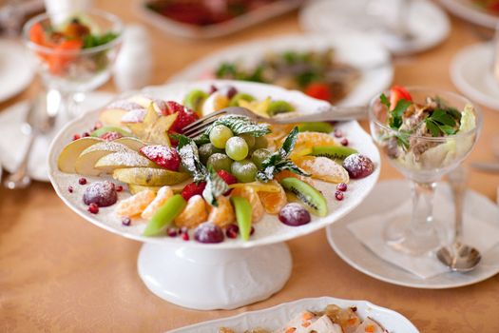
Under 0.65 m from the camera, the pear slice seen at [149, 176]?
no
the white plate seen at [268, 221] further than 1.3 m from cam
no
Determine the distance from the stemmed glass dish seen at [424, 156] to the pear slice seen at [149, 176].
0.243 m
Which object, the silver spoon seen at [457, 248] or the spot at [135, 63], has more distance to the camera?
the spot at [135, 63]
